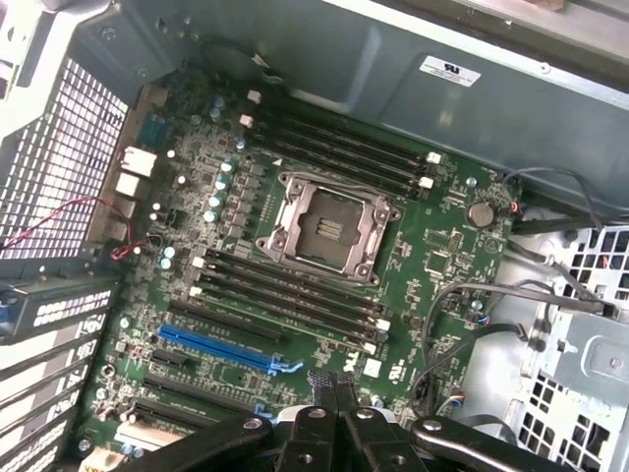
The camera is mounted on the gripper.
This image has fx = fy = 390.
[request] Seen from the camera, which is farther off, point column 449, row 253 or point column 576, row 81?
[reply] Point column 449, row 253.
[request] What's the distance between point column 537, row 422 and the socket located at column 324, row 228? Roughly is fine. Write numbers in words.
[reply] Two hundred thirty-one millimetres.
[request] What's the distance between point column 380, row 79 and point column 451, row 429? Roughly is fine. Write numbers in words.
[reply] Two hundred eight millimetres.
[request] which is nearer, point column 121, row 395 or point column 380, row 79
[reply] Point column 380, row 79.
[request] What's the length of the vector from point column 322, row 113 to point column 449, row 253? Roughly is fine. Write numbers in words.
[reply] One hundred fifty-five millimetres.
